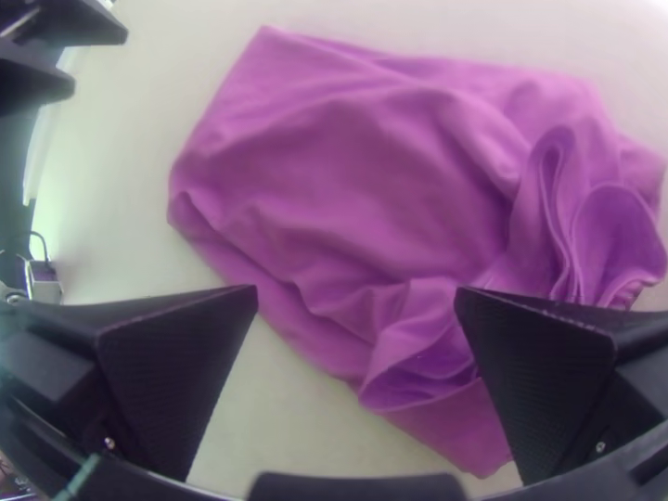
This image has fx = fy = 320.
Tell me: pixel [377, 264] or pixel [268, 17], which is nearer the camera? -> Pixel [377, 264]
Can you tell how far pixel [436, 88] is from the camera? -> 11.5 cm
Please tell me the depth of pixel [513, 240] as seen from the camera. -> 10.9 cm
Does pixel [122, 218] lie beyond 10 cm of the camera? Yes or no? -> Yes
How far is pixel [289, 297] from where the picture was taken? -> 20.2 cm
